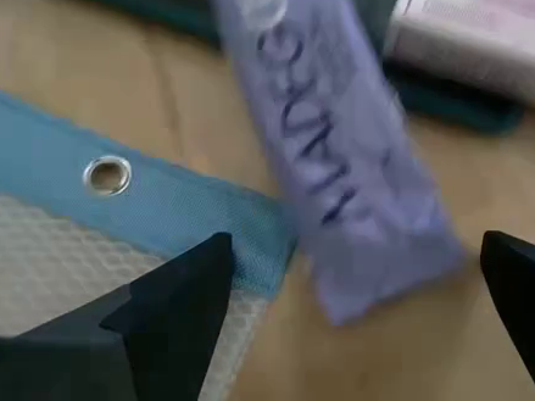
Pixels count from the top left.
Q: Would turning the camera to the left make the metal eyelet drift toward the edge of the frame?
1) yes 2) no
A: 2
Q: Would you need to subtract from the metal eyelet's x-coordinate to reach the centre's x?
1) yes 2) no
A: 2
